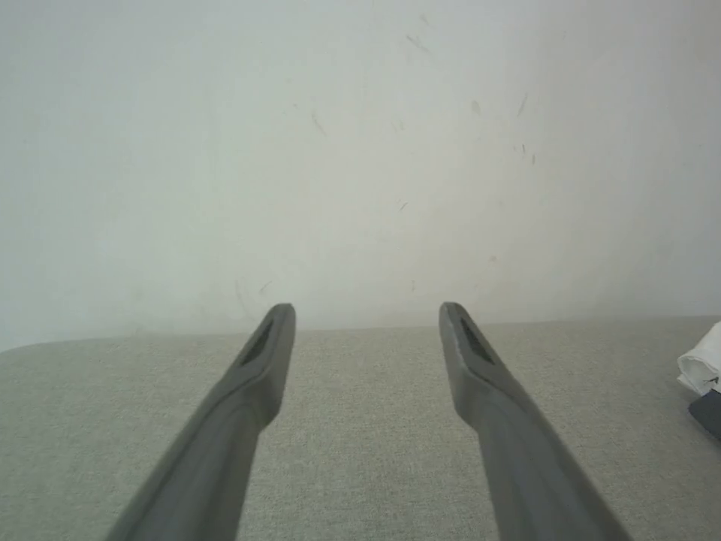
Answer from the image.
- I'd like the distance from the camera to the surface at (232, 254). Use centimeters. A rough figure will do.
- 52 cm from the camera.
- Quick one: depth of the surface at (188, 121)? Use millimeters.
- Roughly 435 mm from the viewpoint.
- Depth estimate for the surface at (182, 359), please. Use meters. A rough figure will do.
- It's about 0.39 m away.
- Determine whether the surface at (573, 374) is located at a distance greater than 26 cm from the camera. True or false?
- true
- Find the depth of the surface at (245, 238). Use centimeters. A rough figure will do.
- It's about 51 cm away.
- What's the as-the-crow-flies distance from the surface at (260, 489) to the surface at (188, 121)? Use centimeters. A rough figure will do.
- About 39 cm.
